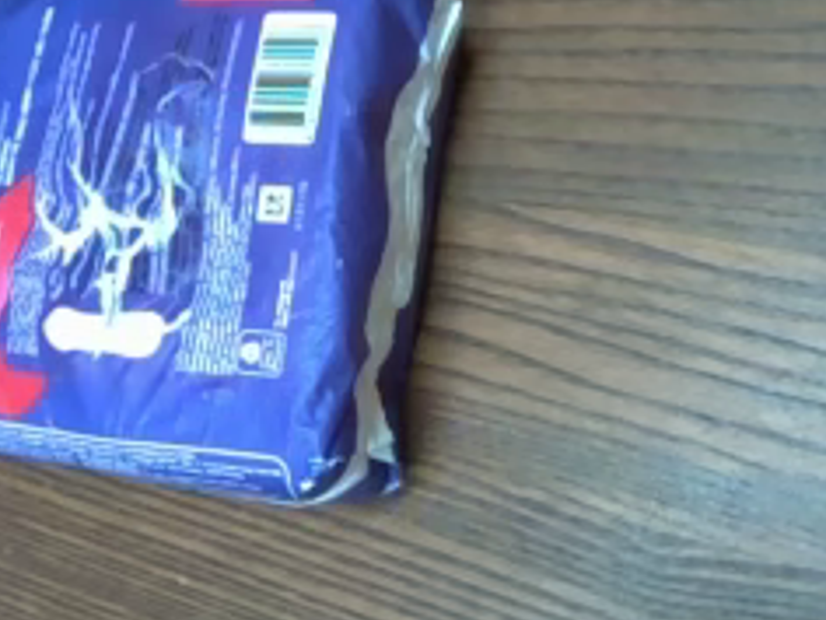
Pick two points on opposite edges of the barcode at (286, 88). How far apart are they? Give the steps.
Actual span ~ 3.1 cm
Endpoints: (277, 140), (299, 16)
Span in the image = sqrt((299 - 277)**2 + (140 - 16)**2) = 126 px
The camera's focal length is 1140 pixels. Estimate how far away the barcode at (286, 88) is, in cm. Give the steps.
Distance = focal length * actual span / span in the image = 1140 * 3.1 / 126 = 28.0 cm
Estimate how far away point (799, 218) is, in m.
0.28
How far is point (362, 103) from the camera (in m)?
0.26
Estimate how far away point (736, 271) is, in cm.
28.0
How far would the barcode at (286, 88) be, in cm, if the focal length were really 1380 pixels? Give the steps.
Distance = focal length * actual span / span in the image = 1380 * 3.1 / 126 = 34.0 cm
